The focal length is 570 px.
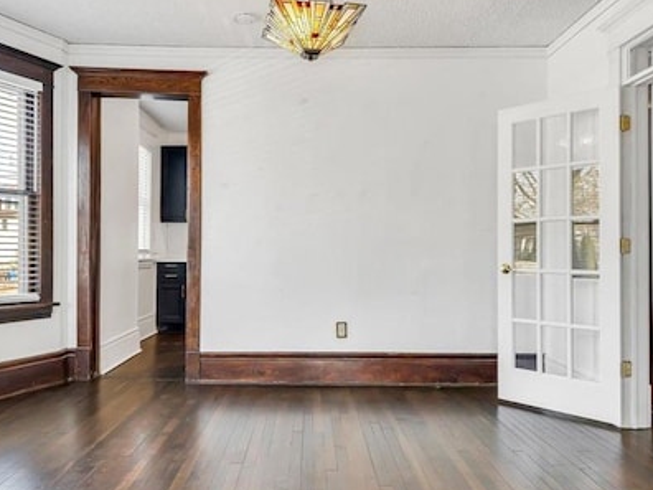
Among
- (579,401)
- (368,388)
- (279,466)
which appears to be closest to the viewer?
(279,466)

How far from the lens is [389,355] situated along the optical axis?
4668mm

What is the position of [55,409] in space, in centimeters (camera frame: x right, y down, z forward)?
(-184, 111, 383)

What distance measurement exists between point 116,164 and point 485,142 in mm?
3223

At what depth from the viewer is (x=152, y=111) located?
652 centimetres

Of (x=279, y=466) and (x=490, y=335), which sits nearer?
(x=279, y=466)

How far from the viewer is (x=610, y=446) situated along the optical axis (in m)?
3.28

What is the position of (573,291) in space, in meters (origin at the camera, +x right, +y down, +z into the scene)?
(1.62, 0.30, 3.85)

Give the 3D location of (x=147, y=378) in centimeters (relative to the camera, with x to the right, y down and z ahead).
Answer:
(-150, 111, 476)

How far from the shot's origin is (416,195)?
15.4ft

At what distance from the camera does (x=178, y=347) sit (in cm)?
625

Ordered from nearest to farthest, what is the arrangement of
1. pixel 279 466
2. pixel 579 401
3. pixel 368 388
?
1. pixel 279 466
2. pixel 579 401
3. pixel 368 388

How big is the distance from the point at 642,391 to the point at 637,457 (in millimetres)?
653

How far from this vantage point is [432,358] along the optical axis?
15.3ft

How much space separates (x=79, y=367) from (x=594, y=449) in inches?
148

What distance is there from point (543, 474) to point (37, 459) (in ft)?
8.38

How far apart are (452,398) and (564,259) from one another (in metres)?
1.29

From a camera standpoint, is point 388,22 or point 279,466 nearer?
point 279,466

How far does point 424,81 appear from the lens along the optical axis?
184 inches

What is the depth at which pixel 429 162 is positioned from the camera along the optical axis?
468 centimetres

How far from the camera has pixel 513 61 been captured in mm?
4702

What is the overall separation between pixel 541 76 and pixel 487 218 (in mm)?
1251
